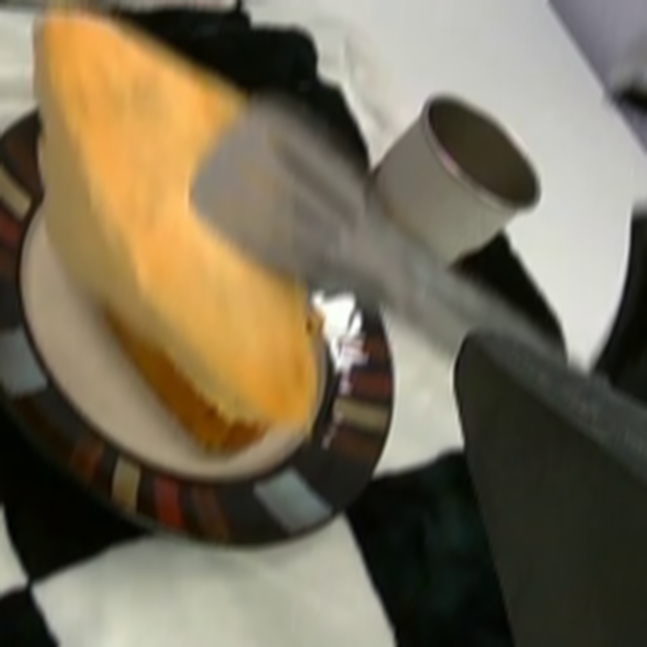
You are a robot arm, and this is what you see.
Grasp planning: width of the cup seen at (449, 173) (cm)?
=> 7.1
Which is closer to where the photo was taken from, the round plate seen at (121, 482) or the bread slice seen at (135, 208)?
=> bread slice
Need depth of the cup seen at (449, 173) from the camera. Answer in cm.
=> 53.0
